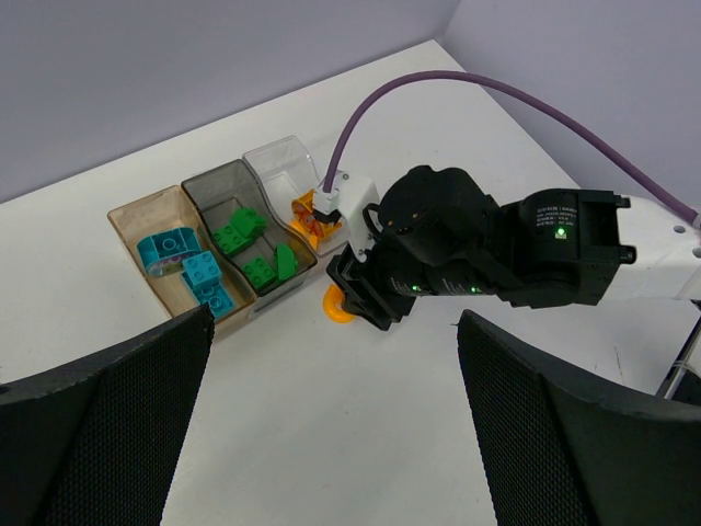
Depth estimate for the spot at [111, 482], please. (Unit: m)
0.088 m.
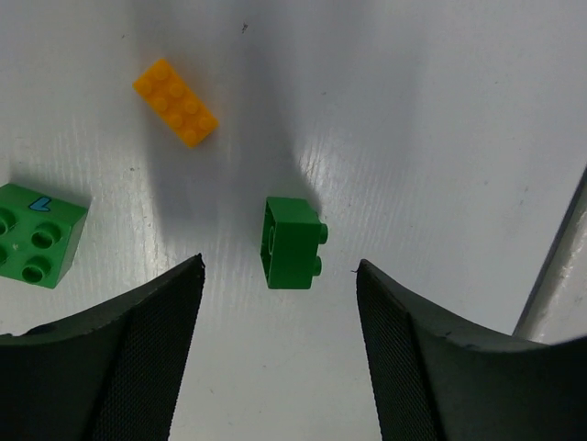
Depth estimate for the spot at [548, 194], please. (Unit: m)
0.201 m.
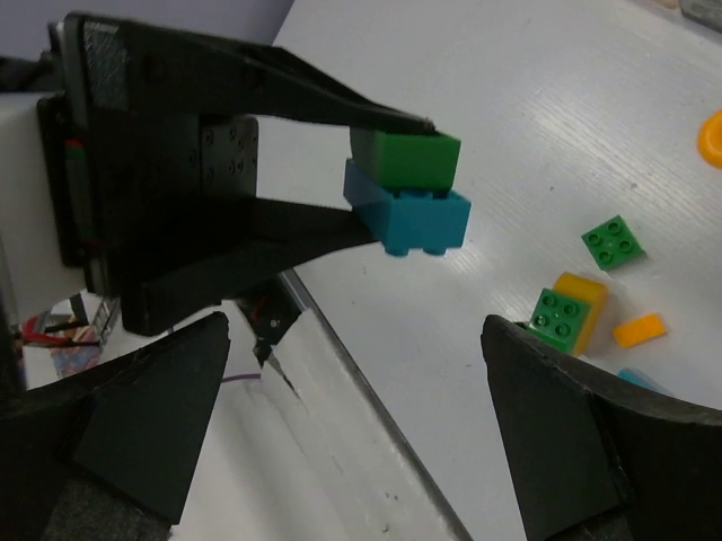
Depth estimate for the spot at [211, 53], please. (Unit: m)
0.127 m.
